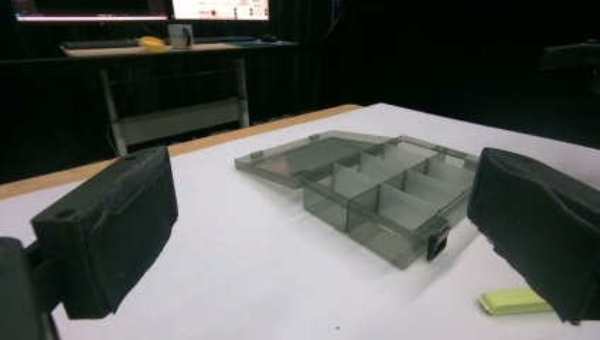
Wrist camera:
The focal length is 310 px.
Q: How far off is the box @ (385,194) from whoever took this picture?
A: Roughly 303mm.
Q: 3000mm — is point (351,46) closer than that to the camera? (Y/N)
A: Y.
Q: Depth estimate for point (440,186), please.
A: Roughly 310mm.
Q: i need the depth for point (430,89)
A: Roughly 1017mm.
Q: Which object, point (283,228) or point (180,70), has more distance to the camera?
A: Point (180,70).
